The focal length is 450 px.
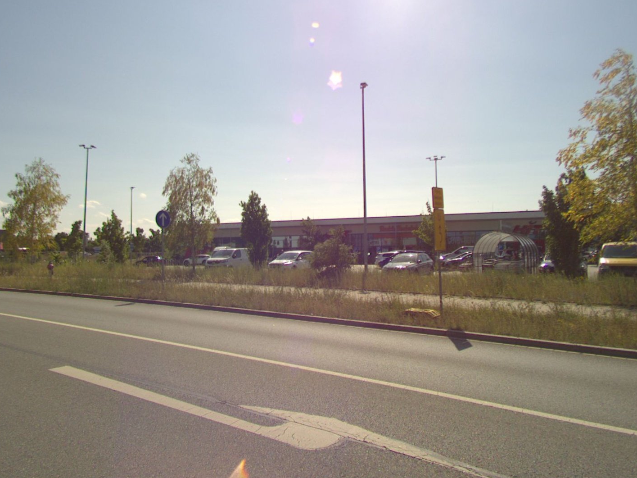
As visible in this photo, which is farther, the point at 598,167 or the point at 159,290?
the point at 159,290

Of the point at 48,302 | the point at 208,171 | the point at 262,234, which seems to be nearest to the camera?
the point at 48,302

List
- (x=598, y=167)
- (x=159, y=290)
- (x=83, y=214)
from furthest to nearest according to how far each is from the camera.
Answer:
(x=83, y=214) → (x=159, y=290) → (x=598, y=167)

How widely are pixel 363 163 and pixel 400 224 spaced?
4184cm

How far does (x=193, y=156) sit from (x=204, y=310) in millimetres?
13544

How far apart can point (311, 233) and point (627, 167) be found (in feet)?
170

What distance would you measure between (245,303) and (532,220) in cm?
5923

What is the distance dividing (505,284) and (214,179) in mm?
15383

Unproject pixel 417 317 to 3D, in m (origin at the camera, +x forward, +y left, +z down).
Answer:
(9.93, -2.09, 1.63)

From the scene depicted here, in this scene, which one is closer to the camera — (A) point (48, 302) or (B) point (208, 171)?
(A) point (48, 302)

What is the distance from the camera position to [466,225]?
65.1m

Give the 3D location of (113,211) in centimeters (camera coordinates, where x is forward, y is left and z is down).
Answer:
(3356, 1604, -208)

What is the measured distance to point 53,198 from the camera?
98.9 feet

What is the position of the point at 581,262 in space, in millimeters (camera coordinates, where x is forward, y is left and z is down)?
(19574, -10584, 947)

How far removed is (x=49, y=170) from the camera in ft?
99.8

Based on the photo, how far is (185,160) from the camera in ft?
73.6

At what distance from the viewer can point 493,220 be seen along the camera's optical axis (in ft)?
210

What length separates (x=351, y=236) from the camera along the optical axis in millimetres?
69221

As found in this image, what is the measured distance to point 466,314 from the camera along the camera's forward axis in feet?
33.9

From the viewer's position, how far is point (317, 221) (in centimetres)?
6622

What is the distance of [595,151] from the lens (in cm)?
1379

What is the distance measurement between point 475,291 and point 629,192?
502cm

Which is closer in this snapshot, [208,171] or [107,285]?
[107,285]
